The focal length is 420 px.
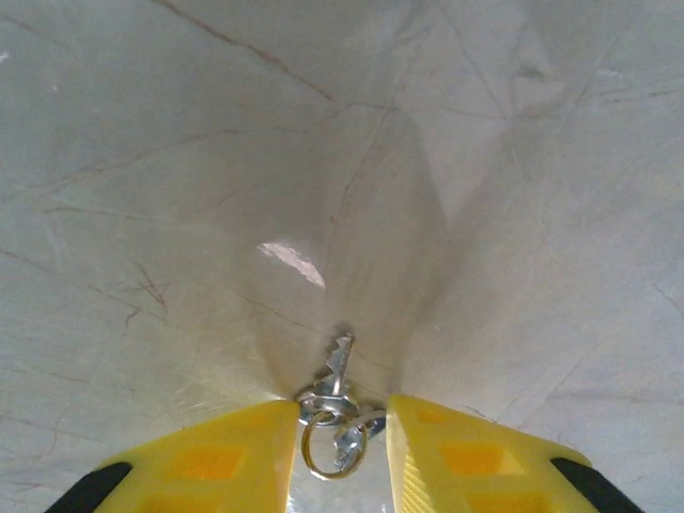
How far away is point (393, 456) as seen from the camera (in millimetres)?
82

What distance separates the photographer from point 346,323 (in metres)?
0.076

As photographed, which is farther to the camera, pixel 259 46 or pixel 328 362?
pixel 328 362

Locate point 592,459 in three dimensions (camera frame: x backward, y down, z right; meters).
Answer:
(-0.139, 0.067, 0.086)

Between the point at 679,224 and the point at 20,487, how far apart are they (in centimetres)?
14.6

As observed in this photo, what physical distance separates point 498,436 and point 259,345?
4.4cm

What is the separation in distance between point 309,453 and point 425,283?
5.2cm

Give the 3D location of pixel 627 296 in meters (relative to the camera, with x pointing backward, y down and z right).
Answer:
(-0.085, 0.008, 0.059)

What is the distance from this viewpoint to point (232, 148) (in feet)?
0.171

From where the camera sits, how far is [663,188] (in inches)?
2.65

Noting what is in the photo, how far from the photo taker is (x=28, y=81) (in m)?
0.044

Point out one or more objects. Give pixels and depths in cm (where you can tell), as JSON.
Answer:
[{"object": "small grey metal key", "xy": [340, 358], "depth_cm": 8.2}, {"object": "thin metal ring", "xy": [321, 473]}]

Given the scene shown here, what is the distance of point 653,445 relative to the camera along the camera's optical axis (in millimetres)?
139

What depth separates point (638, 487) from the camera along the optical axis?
0.166m

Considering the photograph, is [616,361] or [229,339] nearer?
[229,339]

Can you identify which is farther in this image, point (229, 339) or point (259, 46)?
point (229, 339)

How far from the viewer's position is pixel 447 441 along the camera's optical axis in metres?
0.070

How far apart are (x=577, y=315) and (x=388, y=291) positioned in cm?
4.3
